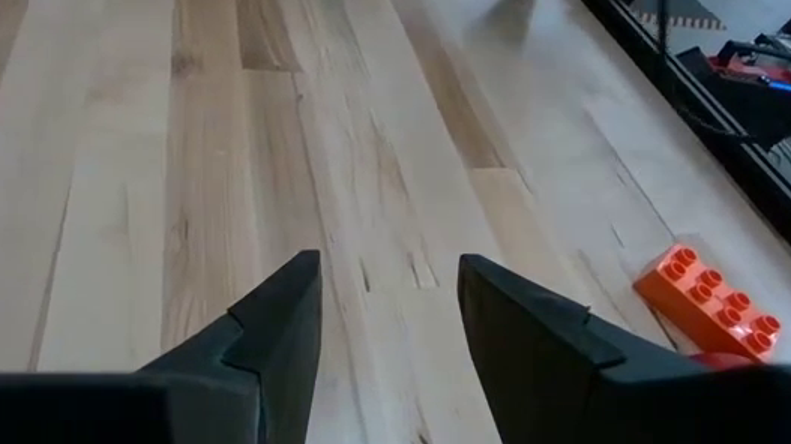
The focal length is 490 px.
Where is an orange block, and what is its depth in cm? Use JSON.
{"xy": [682, 288], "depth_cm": 25.7}
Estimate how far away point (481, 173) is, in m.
0.306
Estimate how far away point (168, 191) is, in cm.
24.4
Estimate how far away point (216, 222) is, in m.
0.239
